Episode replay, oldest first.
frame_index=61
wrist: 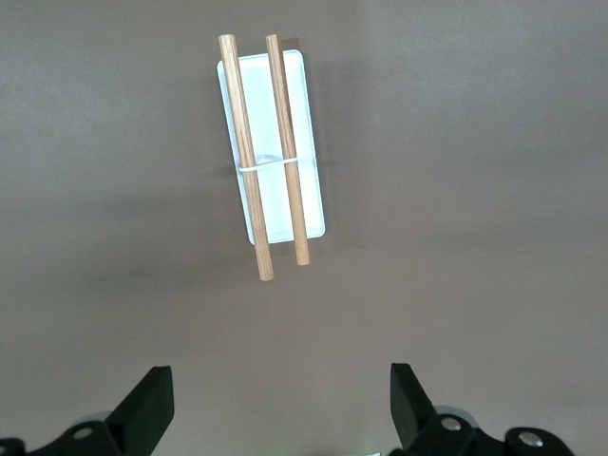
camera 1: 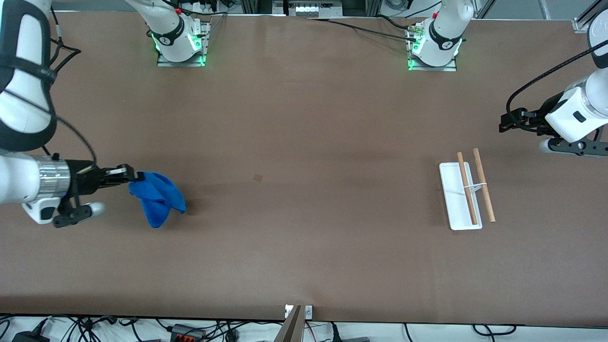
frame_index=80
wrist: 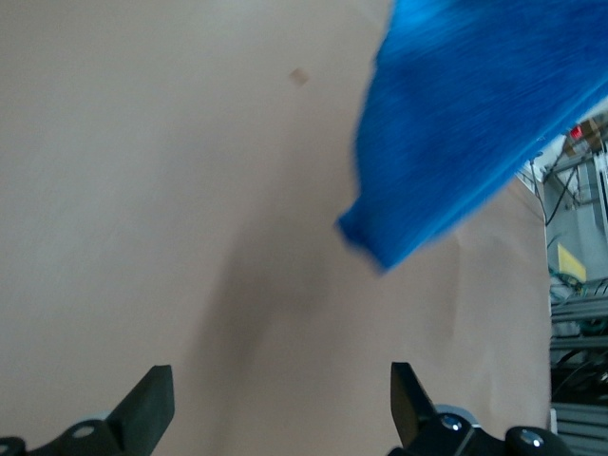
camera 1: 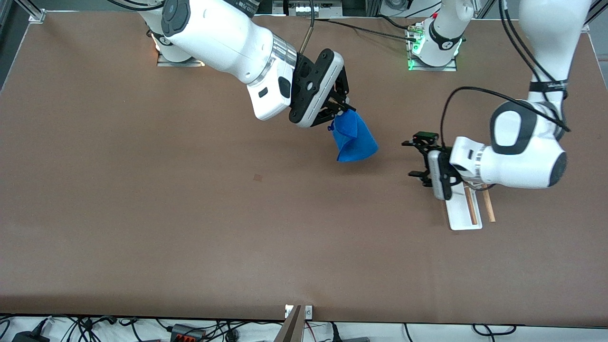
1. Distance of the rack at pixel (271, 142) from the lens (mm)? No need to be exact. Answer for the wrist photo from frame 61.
468
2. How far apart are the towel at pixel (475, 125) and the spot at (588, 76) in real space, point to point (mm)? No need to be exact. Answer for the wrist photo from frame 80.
59
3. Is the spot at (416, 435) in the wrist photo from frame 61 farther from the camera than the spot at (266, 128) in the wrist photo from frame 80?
nope
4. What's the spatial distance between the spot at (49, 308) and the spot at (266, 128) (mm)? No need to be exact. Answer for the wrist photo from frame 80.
322
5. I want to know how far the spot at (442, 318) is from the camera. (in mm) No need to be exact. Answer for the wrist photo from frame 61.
560
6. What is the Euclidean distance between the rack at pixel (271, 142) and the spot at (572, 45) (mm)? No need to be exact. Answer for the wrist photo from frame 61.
399
